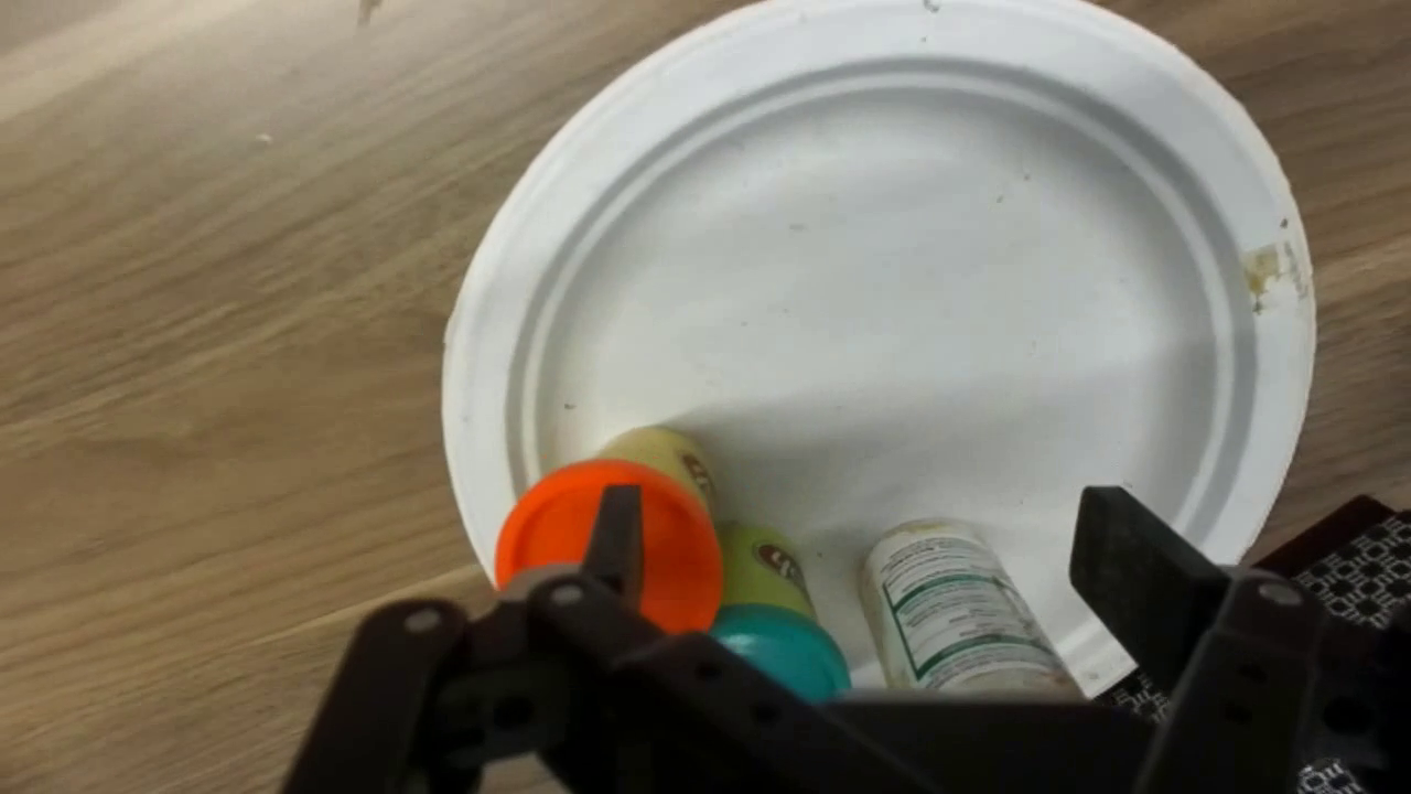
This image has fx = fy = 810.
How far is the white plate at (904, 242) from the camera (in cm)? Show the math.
Physical size ≈ 20.9 cm
Edge pixels: (452, 314), (1313, 359)
Size in pixels = √((1313 − 452)² + (359 − 314)²) = 862 px
Distance = focal length × physical size ÷ size in pixels = 810 × 20.9 ÷ 862 = 19.6 cm
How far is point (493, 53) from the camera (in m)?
0.189
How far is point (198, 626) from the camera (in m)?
0.247
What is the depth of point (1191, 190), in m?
0.184
